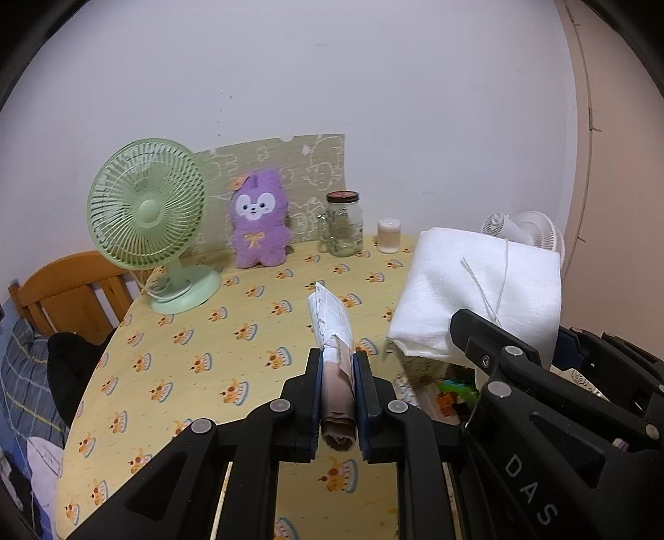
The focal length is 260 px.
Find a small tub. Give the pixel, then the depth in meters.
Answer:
(389,236), 0.573 meters

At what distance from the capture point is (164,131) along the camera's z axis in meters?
0.427

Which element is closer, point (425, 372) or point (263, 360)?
point (425, 372)

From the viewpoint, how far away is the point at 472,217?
2.384 ft

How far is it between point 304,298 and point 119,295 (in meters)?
0.628

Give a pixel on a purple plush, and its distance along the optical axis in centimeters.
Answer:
(259,218), 51.5 centimeters

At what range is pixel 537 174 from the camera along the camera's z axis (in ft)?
2.192

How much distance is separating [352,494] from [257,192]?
1.835ft

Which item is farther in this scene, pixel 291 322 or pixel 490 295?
pixel 291 322

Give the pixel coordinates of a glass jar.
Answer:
(342, 224)

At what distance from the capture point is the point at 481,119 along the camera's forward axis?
54.9 centimetres

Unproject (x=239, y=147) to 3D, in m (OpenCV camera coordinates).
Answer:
(-0.225, -0.339, 0.506)

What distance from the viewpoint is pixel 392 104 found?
0.510m

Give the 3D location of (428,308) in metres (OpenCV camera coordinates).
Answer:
(0.048, 0.009, 0.126)

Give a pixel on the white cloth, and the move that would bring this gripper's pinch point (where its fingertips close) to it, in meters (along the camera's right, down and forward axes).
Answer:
[477, 287], offset (0.071, -0.036, -0.018)

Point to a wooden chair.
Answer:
[71, 291]

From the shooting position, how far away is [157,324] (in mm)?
398

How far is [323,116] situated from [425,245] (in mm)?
542

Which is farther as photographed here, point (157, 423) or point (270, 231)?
point (270, 231)

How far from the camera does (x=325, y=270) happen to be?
0.532 m

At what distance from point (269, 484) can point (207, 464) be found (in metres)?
0.020

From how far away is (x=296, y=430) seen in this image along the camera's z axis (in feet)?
0.223

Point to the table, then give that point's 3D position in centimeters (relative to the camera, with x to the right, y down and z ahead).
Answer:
(199, 341), at (-21.6, 8.1, 36.3)
